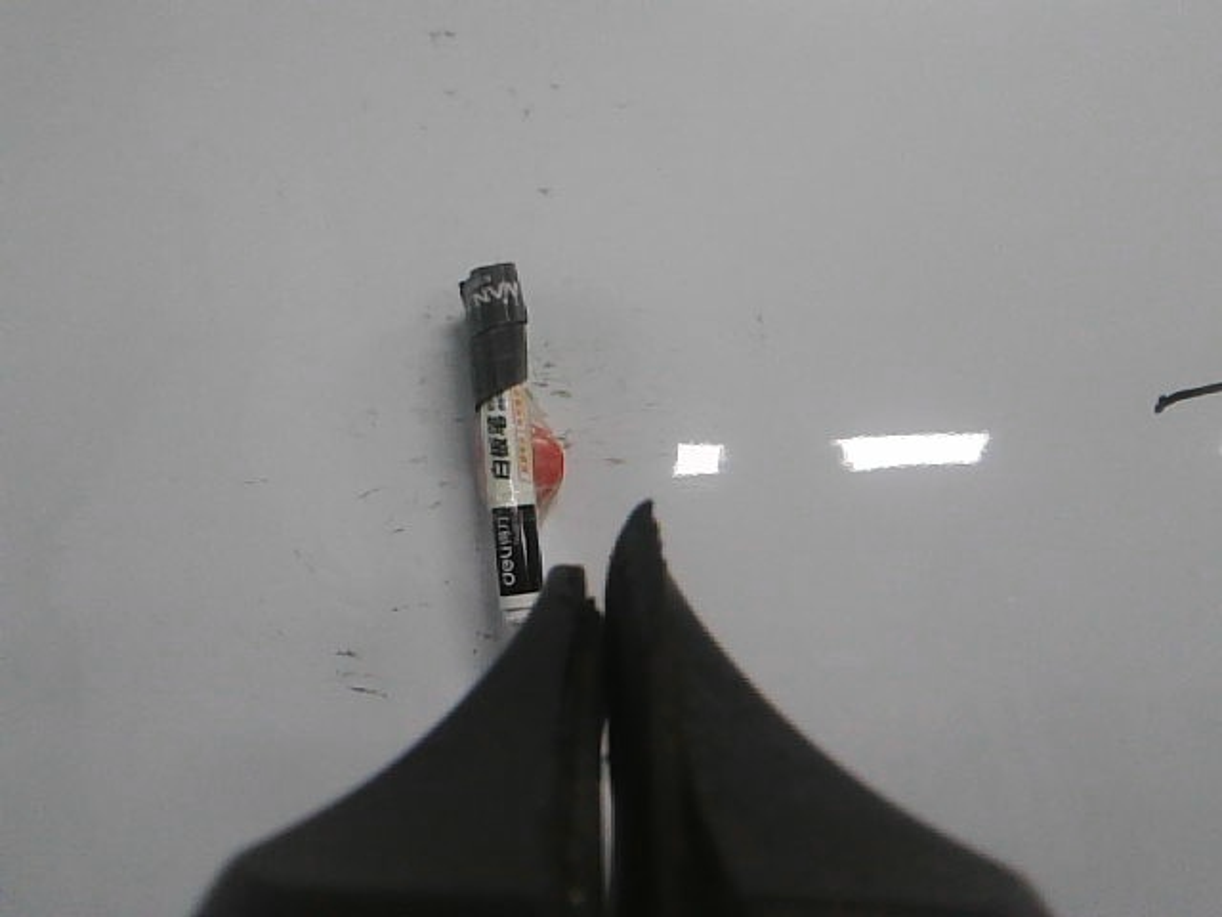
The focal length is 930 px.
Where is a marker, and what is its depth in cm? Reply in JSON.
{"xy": [493, 304], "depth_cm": 30.6}
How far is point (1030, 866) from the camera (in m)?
0.309
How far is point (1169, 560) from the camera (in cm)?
31.9
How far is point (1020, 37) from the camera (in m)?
0.346
